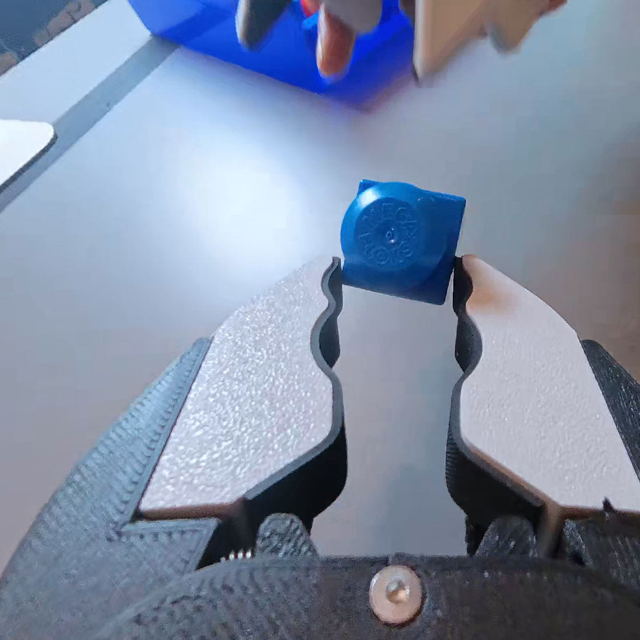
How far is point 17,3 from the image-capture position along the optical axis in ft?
5.927

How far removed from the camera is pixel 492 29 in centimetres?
11.7

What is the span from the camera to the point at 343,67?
0.182m

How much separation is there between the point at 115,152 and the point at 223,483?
35.6 centimetres

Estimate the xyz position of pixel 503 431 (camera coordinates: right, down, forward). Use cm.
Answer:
(3.1, 1.8, 7.1)

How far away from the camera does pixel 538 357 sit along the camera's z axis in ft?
0.273

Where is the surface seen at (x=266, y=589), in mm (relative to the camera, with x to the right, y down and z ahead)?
(-5, 30, 54)

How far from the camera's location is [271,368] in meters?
0.090

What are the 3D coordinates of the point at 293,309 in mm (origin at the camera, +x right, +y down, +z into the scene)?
(-5, -3, 105)

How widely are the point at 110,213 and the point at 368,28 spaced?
8.47 inches

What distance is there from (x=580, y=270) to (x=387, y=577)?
18.3 centimetres

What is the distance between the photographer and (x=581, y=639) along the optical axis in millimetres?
45

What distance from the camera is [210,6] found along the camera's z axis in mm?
343

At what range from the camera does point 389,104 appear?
30.0 centimetres

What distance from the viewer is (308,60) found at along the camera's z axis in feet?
0.990
